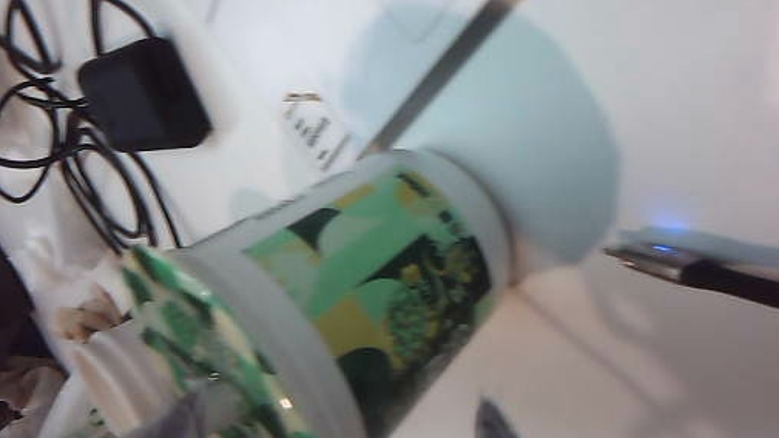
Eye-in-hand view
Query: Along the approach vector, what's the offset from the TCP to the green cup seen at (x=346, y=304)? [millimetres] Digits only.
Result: 64
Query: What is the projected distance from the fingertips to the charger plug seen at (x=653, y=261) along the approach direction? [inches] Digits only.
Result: 2.9
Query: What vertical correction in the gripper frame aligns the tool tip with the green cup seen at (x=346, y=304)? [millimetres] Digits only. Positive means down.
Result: 46
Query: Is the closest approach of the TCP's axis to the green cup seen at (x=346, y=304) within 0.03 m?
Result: No.
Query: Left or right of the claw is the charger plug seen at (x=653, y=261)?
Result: right
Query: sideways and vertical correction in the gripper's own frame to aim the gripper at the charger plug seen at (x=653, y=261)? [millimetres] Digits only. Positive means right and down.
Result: [71, 40]
